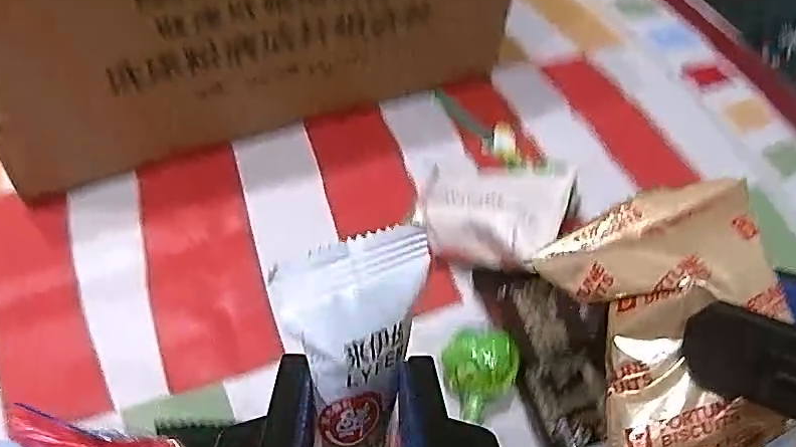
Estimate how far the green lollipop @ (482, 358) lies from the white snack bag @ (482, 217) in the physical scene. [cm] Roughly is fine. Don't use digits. five centimetres
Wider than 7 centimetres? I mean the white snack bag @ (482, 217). no
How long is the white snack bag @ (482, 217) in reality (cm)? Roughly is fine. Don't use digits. five centimetres
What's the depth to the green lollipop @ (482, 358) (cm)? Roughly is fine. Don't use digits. nineteen centimetres
